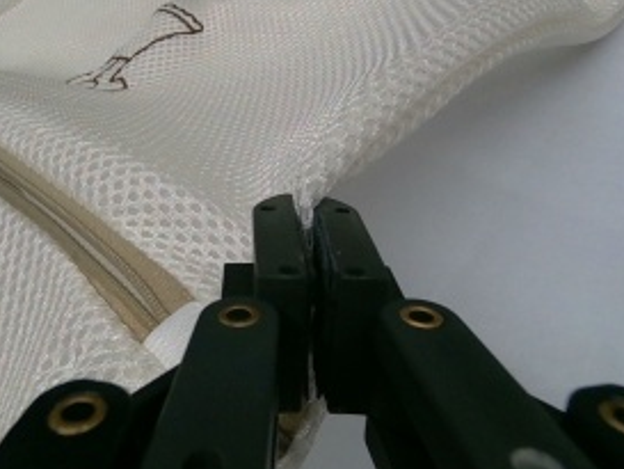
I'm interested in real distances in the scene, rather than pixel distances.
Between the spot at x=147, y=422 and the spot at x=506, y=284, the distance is 142 millimeters.
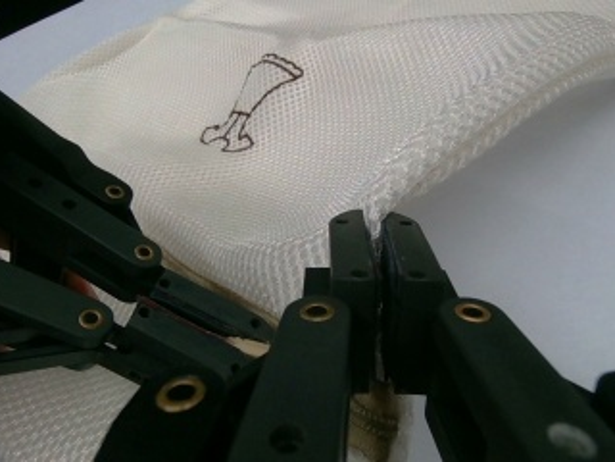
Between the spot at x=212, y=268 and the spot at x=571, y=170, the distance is 169 millimeters.
